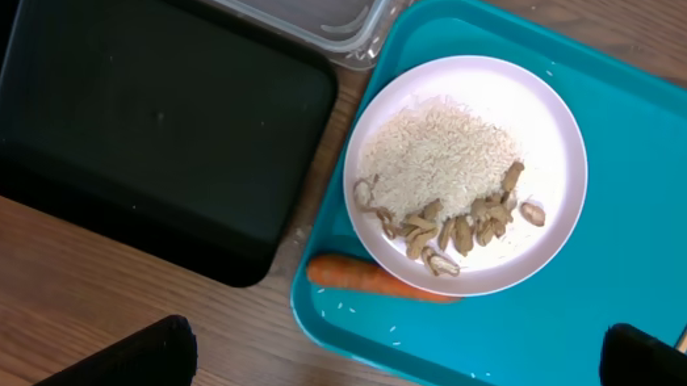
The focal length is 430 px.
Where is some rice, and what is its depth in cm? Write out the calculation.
Pixel: (440, 155)
Edges: (376, 132), (487, 195)
Span in pixels = √((487 − 376)² + (195 − 132)²) = 128 px
Physical span ≈ 10.0 cm
Distance = focal length × physical span ÷ span in pixels = 430 × 10.0 ÷ 128 = 33.6 cm
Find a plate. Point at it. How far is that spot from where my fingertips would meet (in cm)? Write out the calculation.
Where the fingertips would meet: pixel (395, 340), depth ≈ 9.5 cm
Plate: pixel (501, 93), depth ≈ 32.8 cm
Forward = object depth − fingertip depth = 32.8 − 9.5 = 23.3 cm
Right of the fingertips ≈ 7.8 cm
Down from the fingertips ≈ -10.7 cm
Total distance = √(forward² + right² + down²) = √(23.3² + 7.8² + (-10.7)²) = 26.8 cm
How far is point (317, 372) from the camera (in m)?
0.379
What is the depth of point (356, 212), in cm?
33.5
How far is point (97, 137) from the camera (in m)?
0.341
